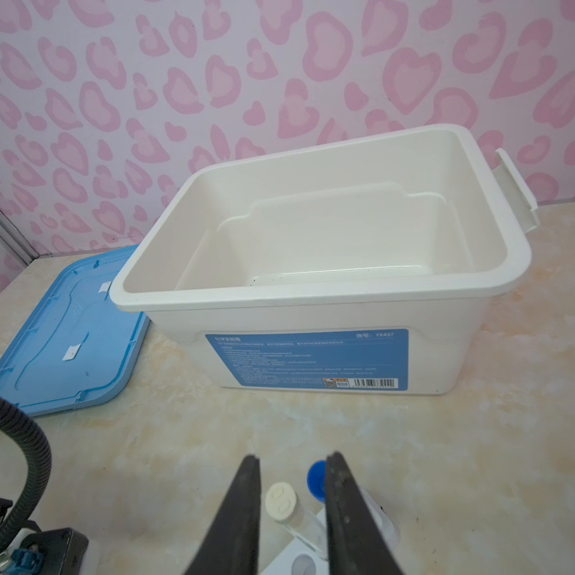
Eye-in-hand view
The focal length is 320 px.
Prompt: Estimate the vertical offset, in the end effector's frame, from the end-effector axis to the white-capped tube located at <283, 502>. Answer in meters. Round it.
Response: The gripper should go 0.06 m down.

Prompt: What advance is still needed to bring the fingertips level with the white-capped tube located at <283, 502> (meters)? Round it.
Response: Around 0.03 m to go.

